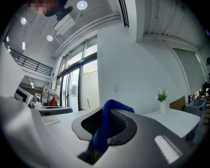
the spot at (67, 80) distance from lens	207.2 cm.
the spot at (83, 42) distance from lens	250.9 cm.
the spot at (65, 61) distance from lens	266.5 cm.
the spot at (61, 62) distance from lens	307.6 cm.
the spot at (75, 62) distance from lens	232.3 cm.
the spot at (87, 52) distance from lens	210.2 cm.
